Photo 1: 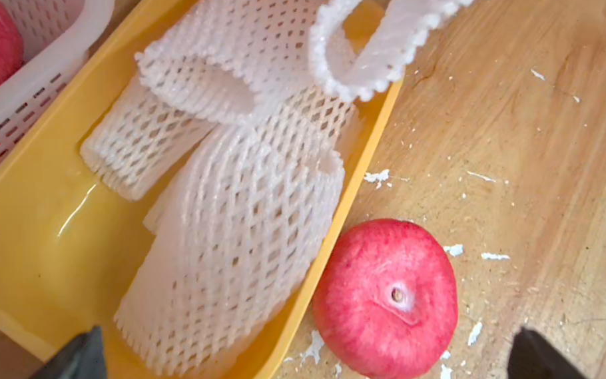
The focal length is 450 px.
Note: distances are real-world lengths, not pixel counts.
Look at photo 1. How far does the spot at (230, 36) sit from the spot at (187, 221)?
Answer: 0.095 m.
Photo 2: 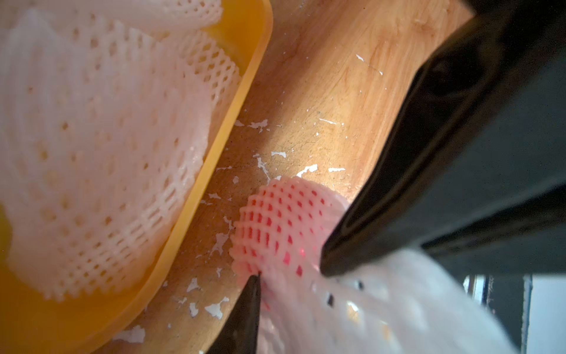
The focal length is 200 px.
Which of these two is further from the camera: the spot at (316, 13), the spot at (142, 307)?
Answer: The spot at (316, 13).
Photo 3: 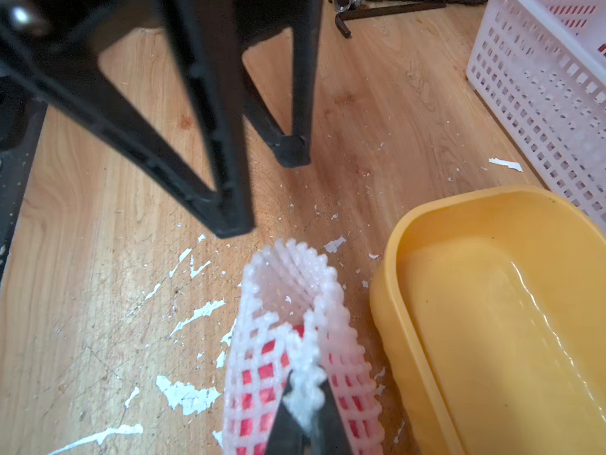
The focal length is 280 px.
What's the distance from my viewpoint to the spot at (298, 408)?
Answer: 0.074 m.
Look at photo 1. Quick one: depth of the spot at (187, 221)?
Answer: 0.237 m.
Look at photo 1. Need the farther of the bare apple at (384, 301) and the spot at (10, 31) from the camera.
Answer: The spot at (10, 31).
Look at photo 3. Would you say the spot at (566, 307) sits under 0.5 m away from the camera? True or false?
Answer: True.
